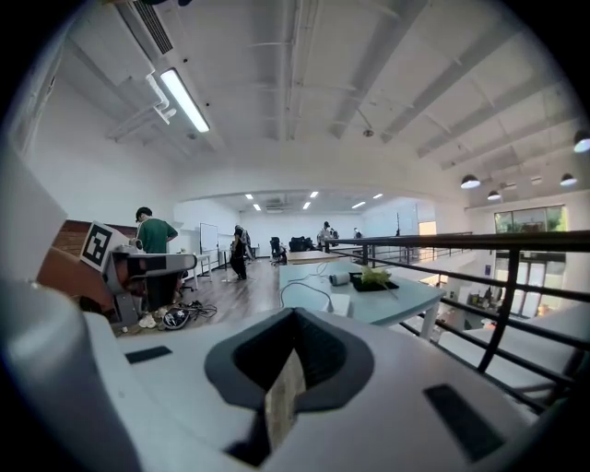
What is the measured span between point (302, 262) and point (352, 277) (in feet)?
4.01

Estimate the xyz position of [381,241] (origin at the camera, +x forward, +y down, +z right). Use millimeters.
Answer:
(1255, 36, 828)

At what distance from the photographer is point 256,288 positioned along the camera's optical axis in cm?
302.8

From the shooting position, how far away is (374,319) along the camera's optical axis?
41.4 cm

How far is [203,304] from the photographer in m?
2.00

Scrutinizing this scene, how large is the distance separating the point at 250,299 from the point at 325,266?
5.844 ft

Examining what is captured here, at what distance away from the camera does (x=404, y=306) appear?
0.45 m

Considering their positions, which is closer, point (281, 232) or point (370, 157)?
point (370, 157)

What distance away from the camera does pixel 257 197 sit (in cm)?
490.4

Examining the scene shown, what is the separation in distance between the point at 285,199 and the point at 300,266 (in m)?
4.11

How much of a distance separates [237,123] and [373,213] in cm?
561.4

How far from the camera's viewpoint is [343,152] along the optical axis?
303.4 cm

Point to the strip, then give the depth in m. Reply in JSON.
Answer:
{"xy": [340, 304], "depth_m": 0.502}

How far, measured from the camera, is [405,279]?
0.73 meters

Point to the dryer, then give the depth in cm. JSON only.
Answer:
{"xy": [340, 277], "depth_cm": 79.6}

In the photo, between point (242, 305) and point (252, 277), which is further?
point (252, 277)

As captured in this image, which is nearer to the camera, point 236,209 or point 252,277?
point 252,277

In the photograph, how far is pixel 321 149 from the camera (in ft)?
9.72

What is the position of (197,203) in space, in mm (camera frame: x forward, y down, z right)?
(3615, -1056, -2990)
